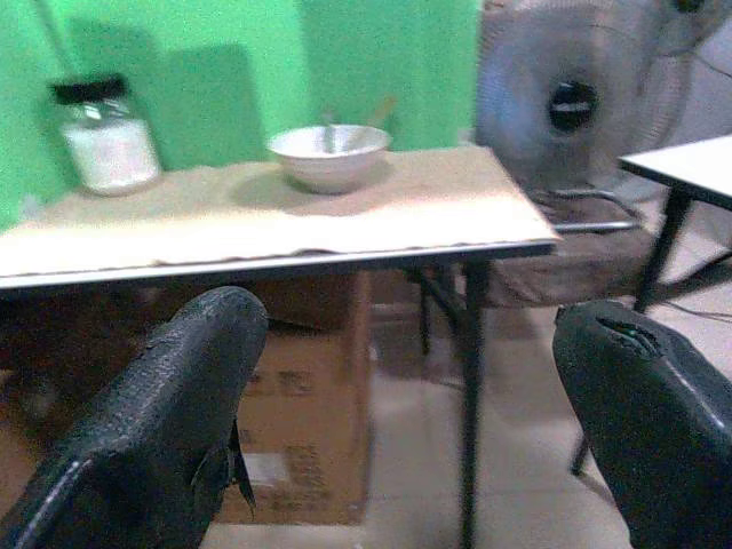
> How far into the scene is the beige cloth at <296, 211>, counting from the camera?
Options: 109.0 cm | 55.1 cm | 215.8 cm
55.1 cm
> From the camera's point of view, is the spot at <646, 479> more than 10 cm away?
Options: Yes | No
No
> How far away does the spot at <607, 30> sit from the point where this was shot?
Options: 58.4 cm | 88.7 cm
88.7 cm
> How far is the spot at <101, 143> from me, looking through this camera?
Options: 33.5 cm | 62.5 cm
62.5 cm
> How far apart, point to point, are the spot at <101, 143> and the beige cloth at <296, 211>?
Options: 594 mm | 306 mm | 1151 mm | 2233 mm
306 mm
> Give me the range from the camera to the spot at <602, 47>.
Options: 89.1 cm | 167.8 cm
89.1 cm
